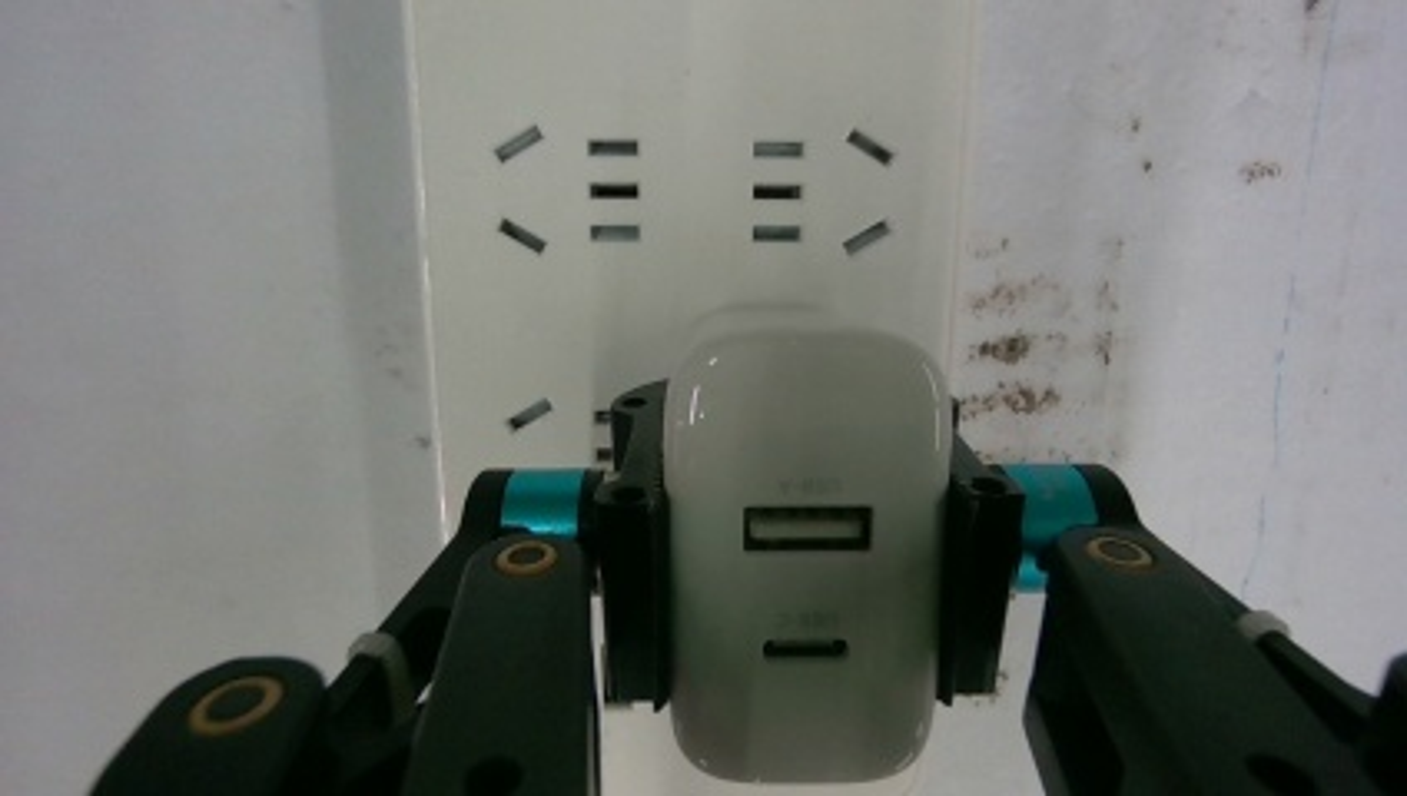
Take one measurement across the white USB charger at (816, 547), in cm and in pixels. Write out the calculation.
Physical span ≈ 3.0 cm
Edges: (671, 547), (937, 547)
Span in pixels = 937 - 671 = 266 px
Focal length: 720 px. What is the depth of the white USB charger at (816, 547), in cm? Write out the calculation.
Depth = focal length · physical span / span in pixels = 720 · 3.0 / 266 = 8.1 cm
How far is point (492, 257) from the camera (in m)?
0.112
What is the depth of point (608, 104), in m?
0.108
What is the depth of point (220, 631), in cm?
15.1
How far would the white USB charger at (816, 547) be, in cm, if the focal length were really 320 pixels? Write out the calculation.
Depth = focal length · physical span / span in pixels = 320 · 3.0 / 266 = 3.6 cm
